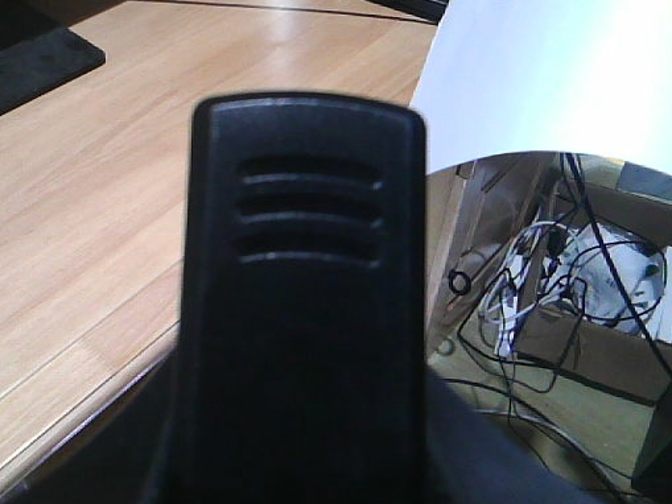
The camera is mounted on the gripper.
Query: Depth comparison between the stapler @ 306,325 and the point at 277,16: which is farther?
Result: Farther: the point at 277,16
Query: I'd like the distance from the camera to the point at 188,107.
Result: Estimated at 60.0 cm.
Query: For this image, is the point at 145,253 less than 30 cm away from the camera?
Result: nope
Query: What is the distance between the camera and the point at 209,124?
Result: 8.4 cm or so.
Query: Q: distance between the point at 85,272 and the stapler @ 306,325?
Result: My estimate is 41.5 cm.
